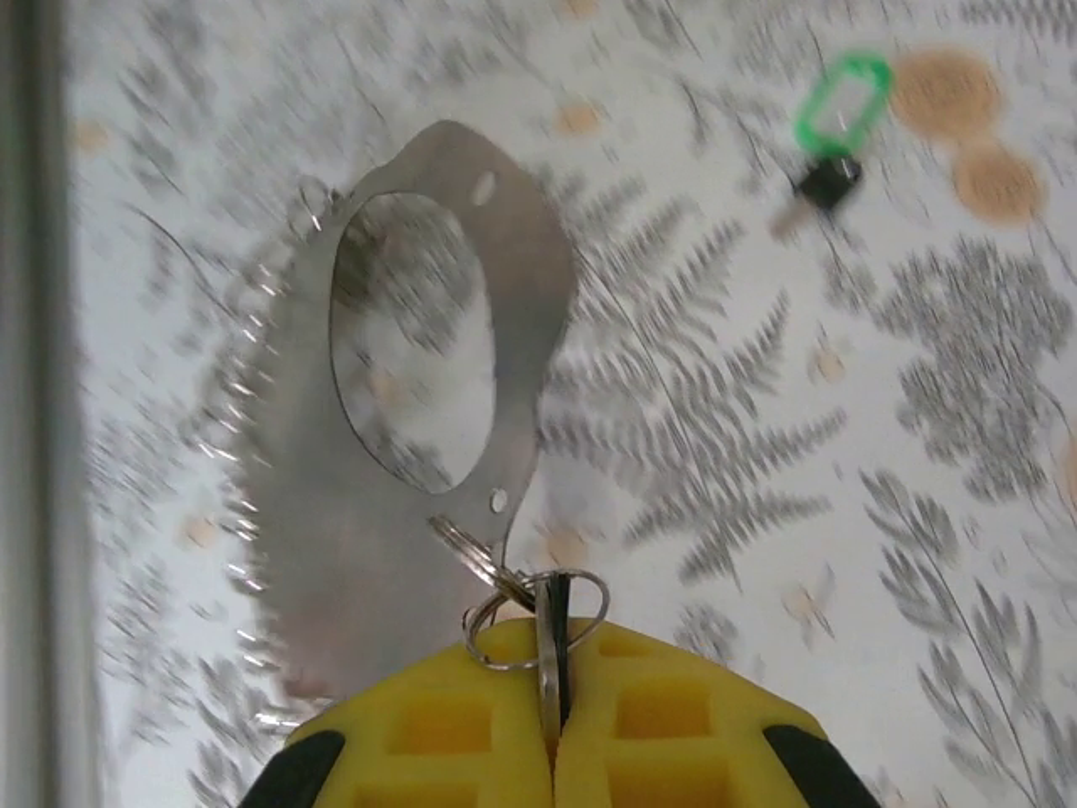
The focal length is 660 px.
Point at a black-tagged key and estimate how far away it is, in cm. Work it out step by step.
Location: (835, 175)
Edge pixels: (797, 183), (831, 213)
Span in the image = √((831 - 797)² + (213 - 183)²) = 45 px
Real span ≈ 1.5 cm
Distance = focal length × real span / span in the image = 660 × 1.5 / 45 = 22.0 cm
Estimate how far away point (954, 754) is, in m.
0.170
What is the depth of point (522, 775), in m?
0.056
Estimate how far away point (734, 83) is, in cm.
24.2
